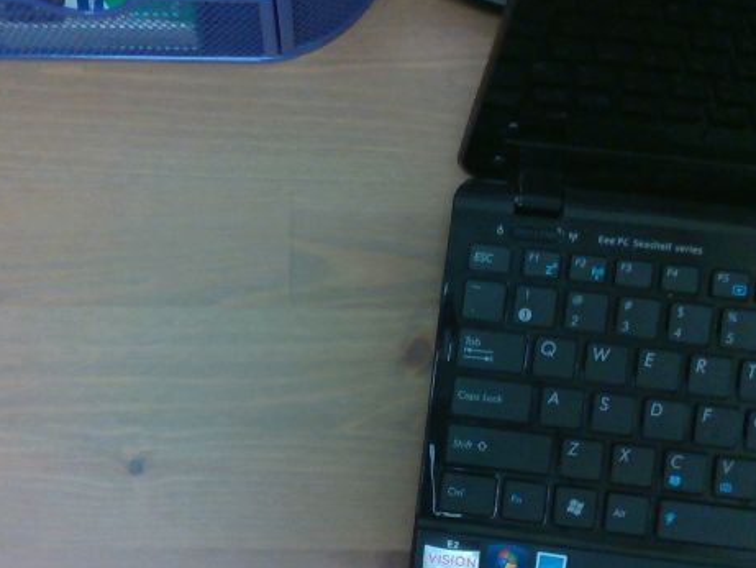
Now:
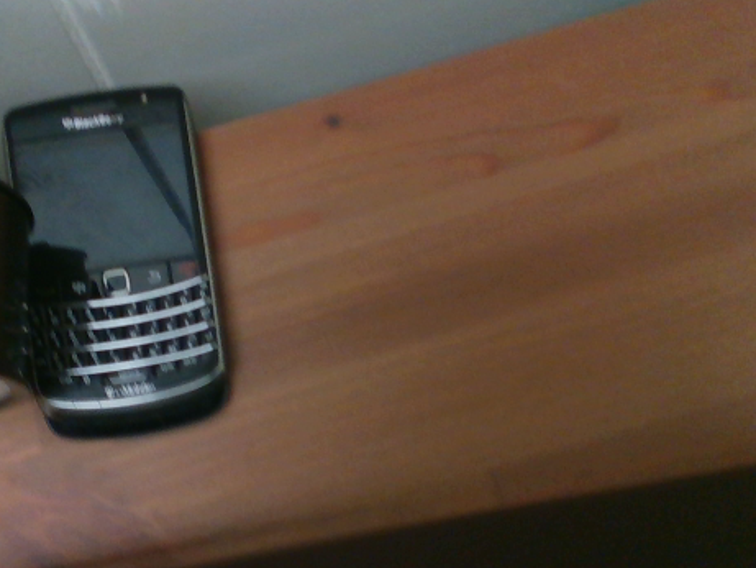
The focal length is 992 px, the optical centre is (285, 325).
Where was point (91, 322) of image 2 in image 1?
out of view
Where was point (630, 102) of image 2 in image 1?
out of view
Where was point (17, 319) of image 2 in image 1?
out of view
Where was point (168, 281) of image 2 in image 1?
out of view
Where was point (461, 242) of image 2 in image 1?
out of view
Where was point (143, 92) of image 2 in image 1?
out of view
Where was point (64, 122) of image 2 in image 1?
out of view
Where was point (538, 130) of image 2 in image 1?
out of view
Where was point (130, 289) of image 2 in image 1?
out of view
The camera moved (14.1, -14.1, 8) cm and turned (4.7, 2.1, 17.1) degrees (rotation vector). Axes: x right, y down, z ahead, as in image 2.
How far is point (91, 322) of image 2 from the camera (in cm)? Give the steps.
Same point in image 1: out of view, so can't triangulate
Estimated depth ≈ 28.9 cm
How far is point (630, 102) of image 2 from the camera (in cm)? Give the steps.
Same point in image 1: out of view, so can't triangulate
Estimated depth ≈ 30.9 cm
